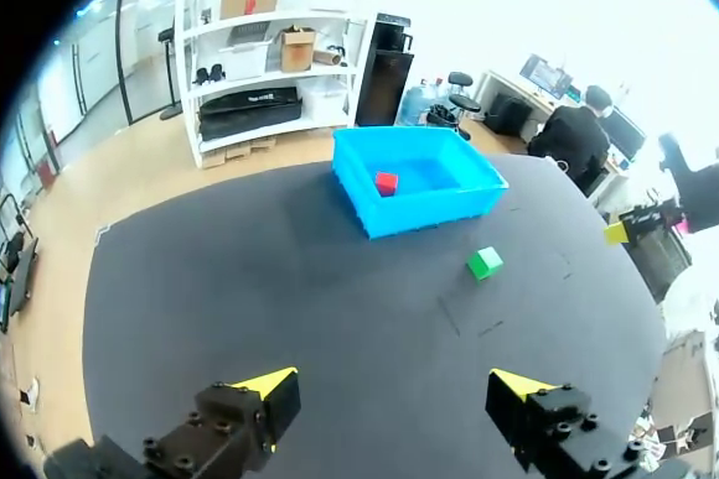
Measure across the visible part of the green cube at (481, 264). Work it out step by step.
True size ≈ 4.2 cm
Opposite edges: (471, 272), (497, 254)
Apparent size = sqrt((497 - 471)^2 + (272 - 254)^2) = 32 px
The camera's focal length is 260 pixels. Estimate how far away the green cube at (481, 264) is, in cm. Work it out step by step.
Depth = focal length * true size / apparent size = 260 * 4.2 / 32 = 34.1 cm
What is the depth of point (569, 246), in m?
0.443
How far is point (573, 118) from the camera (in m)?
1.114
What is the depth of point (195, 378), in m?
0.193
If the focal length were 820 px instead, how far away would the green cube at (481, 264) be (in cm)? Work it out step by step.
Depth = focal length * true size / apparent size = 820 * 4.2 / 32 = 107.6 cm
